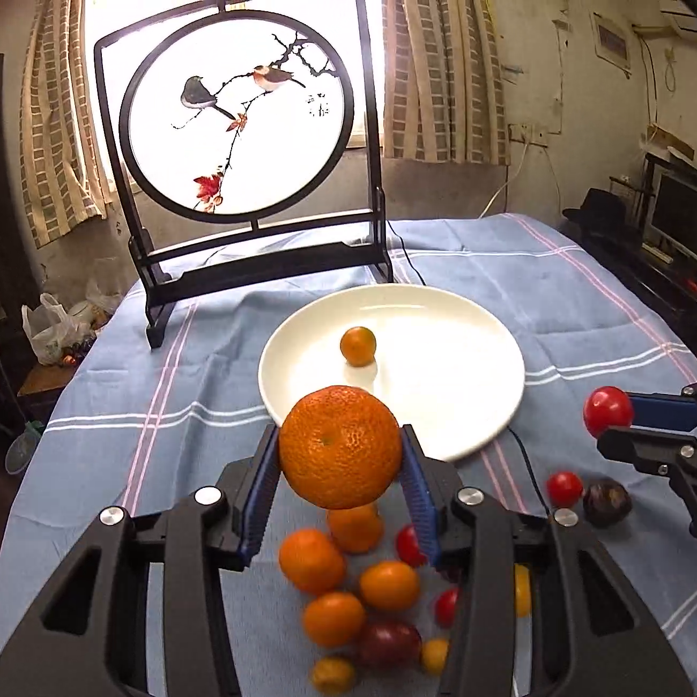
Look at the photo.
Cutting a strip off one side of this photo to lose the large orange mandarin located at 341,441 but keep the red cherry tomato located at 609,405, which side should I cut, right or left? -> Left.
Suppose the lens faces north horizontally: is the red cherry tomato located at 609,405 more to the west or east of the image centre? -> East.
If the camera focused exactly on the dark fruit located at 600,506, would the large orange mandarin located at 341,441 be blurred because it lies in front of the focus or behind the focus? -> In front of the focus.
Considering only the red cherry tomato located at 609,405 and the dark fruit located at 600,506, is the dark fruit located at 600,506 in the foreground or the background? -> The background.
